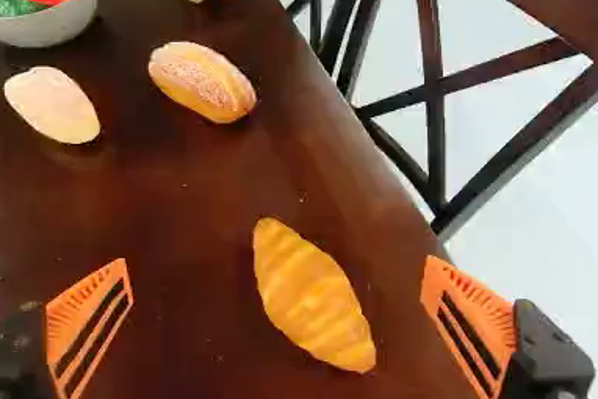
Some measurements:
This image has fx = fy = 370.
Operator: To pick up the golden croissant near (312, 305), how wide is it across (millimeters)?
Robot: Around 66 mm
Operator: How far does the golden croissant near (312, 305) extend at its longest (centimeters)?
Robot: Around 13.3 cm
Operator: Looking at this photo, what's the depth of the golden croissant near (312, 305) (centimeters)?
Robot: Around 27.4 cm
